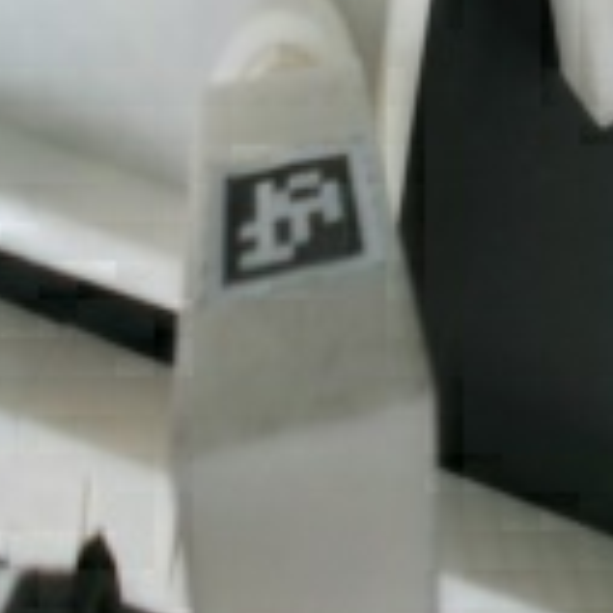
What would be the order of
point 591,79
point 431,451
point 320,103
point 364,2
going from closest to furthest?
point 431,451
point 320,103
point 591,79
point 364,2

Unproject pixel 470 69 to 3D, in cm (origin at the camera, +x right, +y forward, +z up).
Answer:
(4.0, 18.4, 3.3)

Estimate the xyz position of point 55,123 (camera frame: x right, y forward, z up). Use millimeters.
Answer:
(-58, 186, 24)

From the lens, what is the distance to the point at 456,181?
0.190 m

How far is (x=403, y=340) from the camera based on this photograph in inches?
3.63

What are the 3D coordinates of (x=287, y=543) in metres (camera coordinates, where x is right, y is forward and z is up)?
(-0.002, 0.089, -0.015)

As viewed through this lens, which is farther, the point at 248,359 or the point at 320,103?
the point at 320,103

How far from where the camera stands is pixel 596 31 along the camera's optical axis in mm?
150

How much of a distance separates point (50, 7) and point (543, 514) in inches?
5.71

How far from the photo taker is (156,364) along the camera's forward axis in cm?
19.7

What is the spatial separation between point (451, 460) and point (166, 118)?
0.090m

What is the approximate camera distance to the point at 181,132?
185 mm

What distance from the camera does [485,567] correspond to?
187 millimetres

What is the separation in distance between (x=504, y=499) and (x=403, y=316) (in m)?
0.123

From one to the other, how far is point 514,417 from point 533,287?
0.022 metres

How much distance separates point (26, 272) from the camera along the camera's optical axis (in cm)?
19.9

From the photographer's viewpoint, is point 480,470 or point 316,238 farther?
point 480,470

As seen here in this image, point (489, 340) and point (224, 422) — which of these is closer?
point (224, 422)

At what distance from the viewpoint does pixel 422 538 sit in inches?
3.54

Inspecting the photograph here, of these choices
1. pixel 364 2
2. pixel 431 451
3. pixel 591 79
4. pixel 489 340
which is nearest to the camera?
pixel 431 451

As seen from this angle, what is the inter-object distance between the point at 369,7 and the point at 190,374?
0.098m

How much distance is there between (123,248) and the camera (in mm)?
167

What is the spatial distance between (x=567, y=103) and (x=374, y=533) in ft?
0.390
